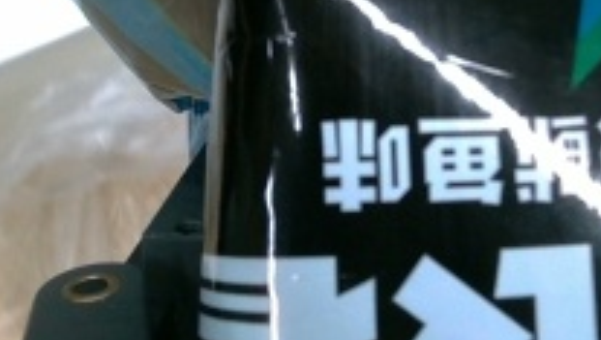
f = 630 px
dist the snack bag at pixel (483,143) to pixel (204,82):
0.07 m
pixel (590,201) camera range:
0.06 m
